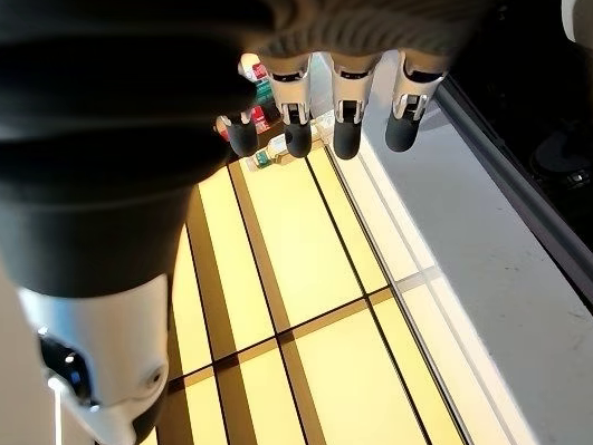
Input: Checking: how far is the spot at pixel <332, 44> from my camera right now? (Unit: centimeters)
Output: 8.2 centimeters or so.
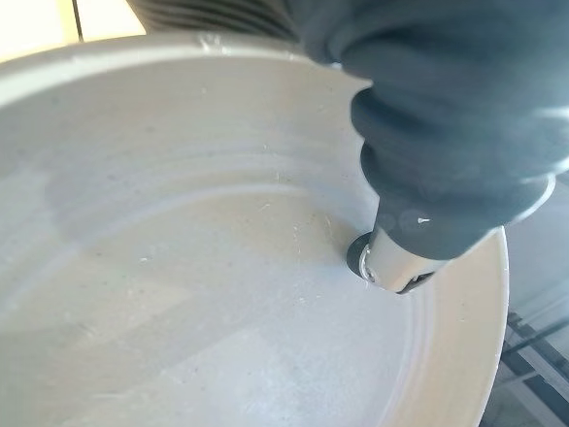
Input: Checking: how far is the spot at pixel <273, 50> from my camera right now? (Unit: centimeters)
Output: 8.8 centimeters or so.
